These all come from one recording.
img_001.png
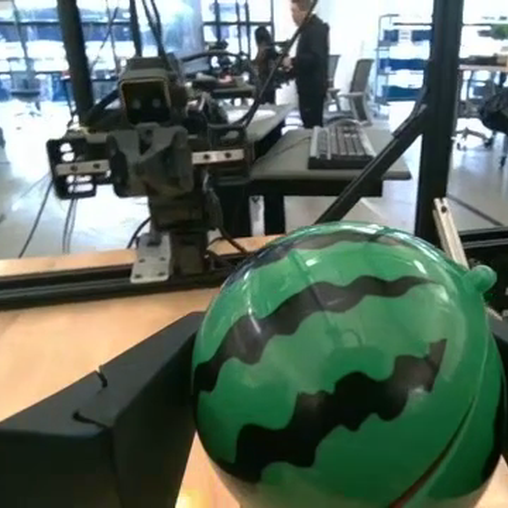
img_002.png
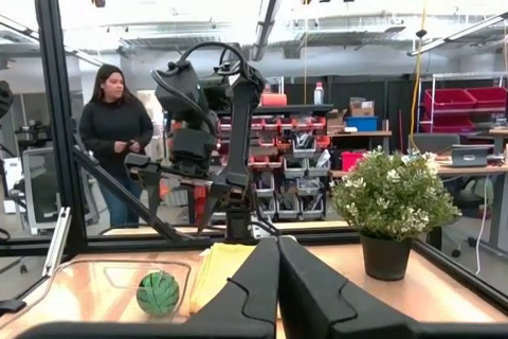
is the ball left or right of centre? Left.
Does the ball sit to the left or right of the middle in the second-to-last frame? Right.
